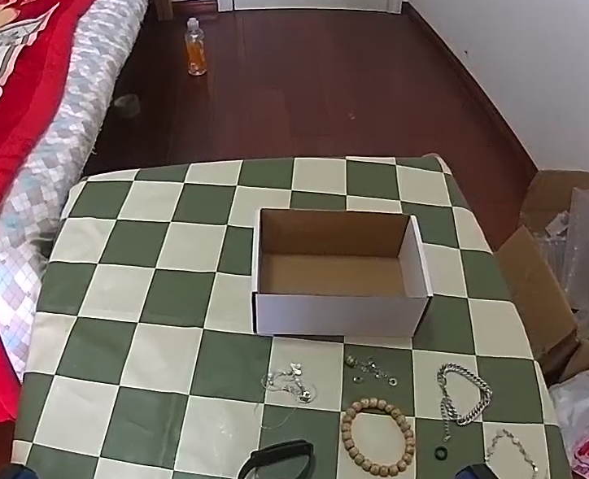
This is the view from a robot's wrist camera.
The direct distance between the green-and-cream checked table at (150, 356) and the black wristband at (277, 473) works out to 0.2 metres.
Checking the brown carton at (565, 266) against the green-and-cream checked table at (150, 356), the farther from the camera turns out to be the brown carton.
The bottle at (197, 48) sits 1.8 metres from the camera.
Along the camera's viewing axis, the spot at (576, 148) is 1.2 metres out.
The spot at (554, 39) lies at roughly 1.2 metres from the camera.
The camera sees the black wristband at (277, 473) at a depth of 0.4 metres.
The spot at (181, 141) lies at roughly 1.5 metres from the camera.
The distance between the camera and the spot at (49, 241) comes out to 0.6 metres.
